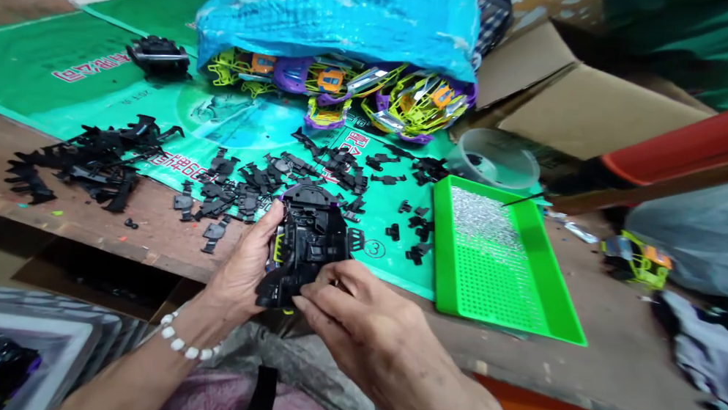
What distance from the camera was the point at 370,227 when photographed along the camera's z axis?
323 millimetres

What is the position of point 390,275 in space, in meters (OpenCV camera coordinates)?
(0.027, 0.112, 0.300)

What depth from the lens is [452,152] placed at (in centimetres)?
48.2

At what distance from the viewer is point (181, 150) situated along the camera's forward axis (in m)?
0.243

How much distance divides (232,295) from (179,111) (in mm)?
343

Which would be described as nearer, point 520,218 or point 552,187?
point 552,187

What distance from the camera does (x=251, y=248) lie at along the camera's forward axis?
0.558 feet

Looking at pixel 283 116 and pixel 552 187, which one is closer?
pixel 552 187

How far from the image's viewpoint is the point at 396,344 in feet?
0.430

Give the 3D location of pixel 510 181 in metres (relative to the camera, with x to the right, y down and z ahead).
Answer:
(0.248, -0.058, 0.518)

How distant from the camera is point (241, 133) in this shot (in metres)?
0.303

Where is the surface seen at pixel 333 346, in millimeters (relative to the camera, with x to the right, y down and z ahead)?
(-20, 119, 150)

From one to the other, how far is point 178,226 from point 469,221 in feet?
1.290

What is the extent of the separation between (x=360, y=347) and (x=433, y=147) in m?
0.424

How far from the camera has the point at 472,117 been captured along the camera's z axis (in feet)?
1.600

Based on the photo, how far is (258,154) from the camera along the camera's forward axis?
0.295 m

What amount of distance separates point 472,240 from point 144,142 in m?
0.461

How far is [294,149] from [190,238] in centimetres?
22.2

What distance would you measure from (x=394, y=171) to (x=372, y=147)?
0.224ft

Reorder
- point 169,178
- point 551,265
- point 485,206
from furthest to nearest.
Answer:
point 485,206 > point 551,265 > point 169,178

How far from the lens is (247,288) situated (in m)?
0.168

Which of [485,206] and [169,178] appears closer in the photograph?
[169,178]

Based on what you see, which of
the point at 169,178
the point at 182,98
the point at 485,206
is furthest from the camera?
the point at 485,206
